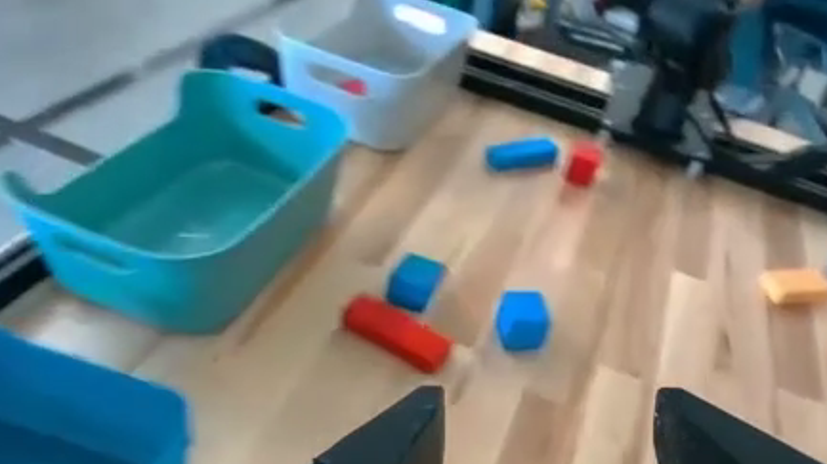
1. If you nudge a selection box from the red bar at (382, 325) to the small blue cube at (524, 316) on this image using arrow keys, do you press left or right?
right
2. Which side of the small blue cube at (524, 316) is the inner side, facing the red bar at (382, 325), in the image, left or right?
left
